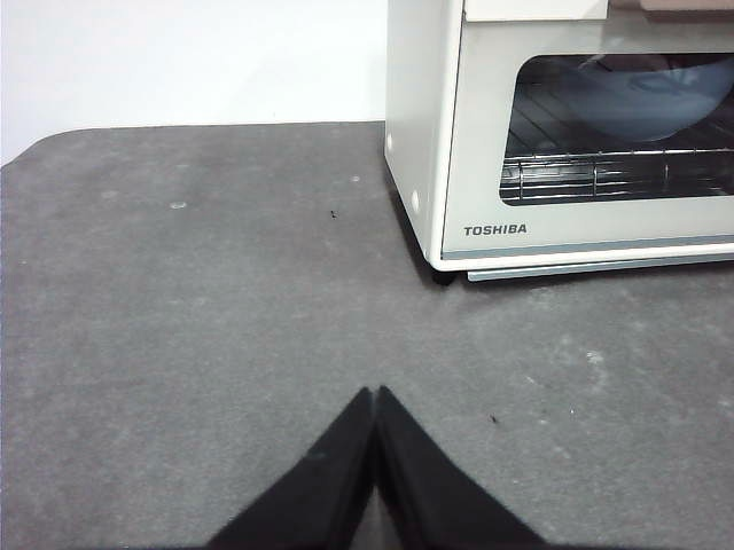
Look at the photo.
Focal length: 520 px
1. Looking at this photo, would you say the point at (69, 334) is nearer to the camera than the point at (193, 143)?
yes
2. Looking at this photo, would you say the point at (4, 366) is nearer to the camera than the point at (70, 56)?
yes
3. Looking at this photo, would you say the point at (223, 195) is nearer to the camera than the point at (368, 329)?
no
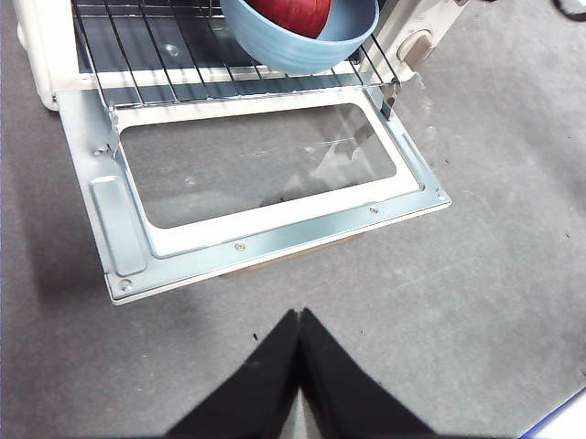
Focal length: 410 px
4. Looking at this photo, would you say the bowl @ (302, 47) is nearer to the camera than the point at (389, 295)?
yes
5. Looking at this photo, would you say the point at (191, 129) is nearer to the camera than the point at (144, 309)?
no
6. Looking at this photo, would you say the point at (501, 296) is nearer to the camera than the point at (538, 235)?
yes
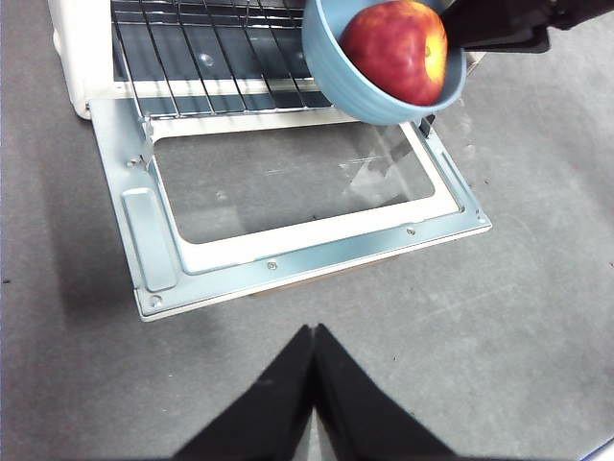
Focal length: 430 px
7. Looking at this photo, would you say the door @ (289, 206) is nearer to the camera than the apple @ (395, 50)?
no
8. Looking at this photo, would you say the bowl @ (356, 92) is nearer to the camera than the table @ (537, 289)?
yes
9. Looking at this photo, would you say the point at (191, 220) is nearer to the camera than the point at (163, 238)?
no
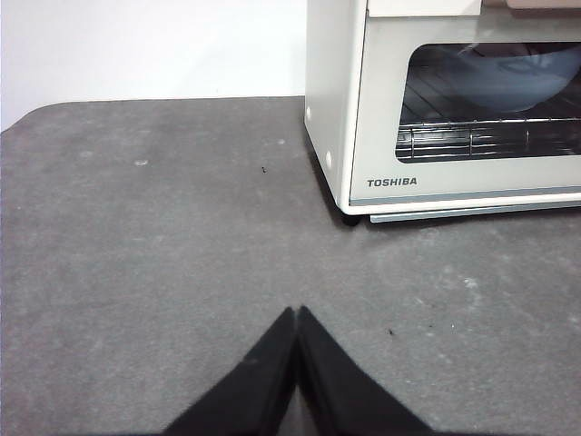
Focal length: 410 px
10. Looking at this photo, would you say the point at (530, 242) is nearer to the camera than the point at (122, 345)?
no
11. Looking at this photo, would you say the point at (280, 192) is nearer to the camera than the point at (65, 343)?
no
12. Looking at this photo, would you say the point at (10, 338) is nearer to the camera than the point at (67, 182)?
yes
